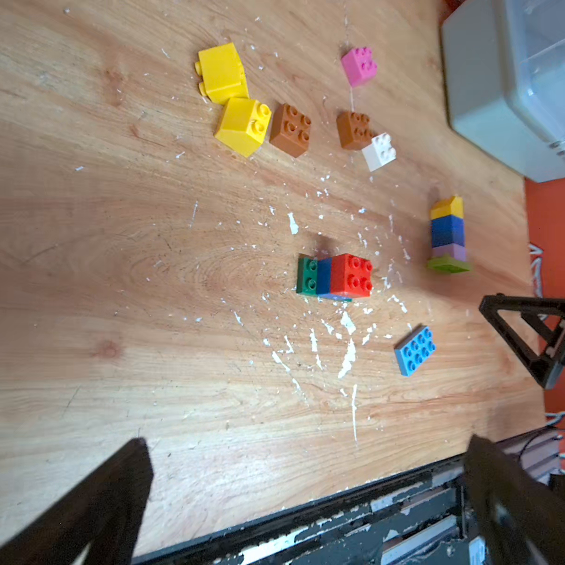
The small brown studded plastic brick near (292,124), relative to the gripper: left side or right side? Use a full sentence. The lateral correction needed for the small brown studded plastic brick near (292,124) is to the left.
How much approach distance remains between the fingertips and the yellow brick near (241,128)? Use a full sentence. The approach-axis offset between the TCP and the yellow brick near (241,128) is 208 mm.
Camera distance of the blue brick near (414,350)? Use a full sentence. The scene depth at the blue brick near (414,350) is 371 mm.
How big is the sideways gap from the hand to the blue brick near (414,350), and which way? Use a full sentence. The lateral offset of the blue brick near (414,350) from the gripper fingertips is 130 mm to the right.
Distance the end effector must still advance to draw level with the small brown studded plastic brick near (292,124)? Use a full sentence. The fingertips would draw level with the small brown studded plastic brick near (292,124) after a forward move of 247 mm.
What translation, sideways and vertical only, points the jaws at the yellow brick near (241,128)? Use a full sentence. Lining the jaws up with the yellow brick near (241,128) requires a translation of 49 mm to the left and 71 mm up.
How much more forward travel do the fingers need to be level with the pink brick near (361,69)? Use a full sentence. Measured along the approach axis, the fingertips are short of the pink brick near (361,69) by 361 mm.
